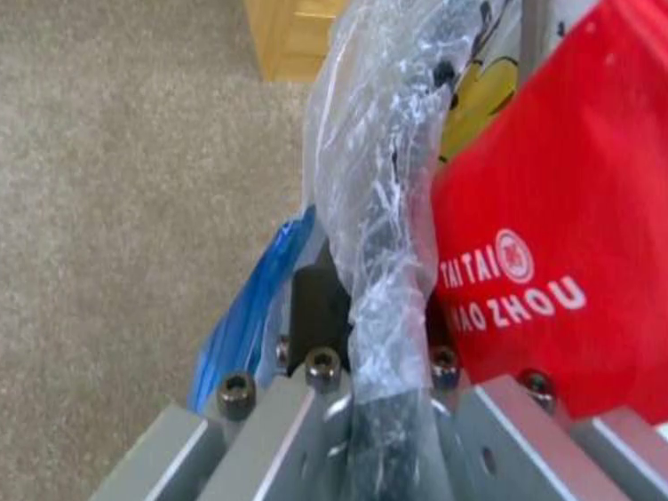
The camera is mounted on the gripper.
* **farther item, the spot at (112,320) vs the spot at (507,488):** the spot at (112,320)
* **the spot at (469,52) to the spot at (276,457) straight line:** 8.6 cm
* **range offset the spot at (130,334) behind the spot at (469,52):** 33.4 cm
* **the spot at (517,449) camera range:** 7.5 cm
* **depth order the spot at (276,457) vs the spot at (435,34) - farther:** the spot at (435,34)
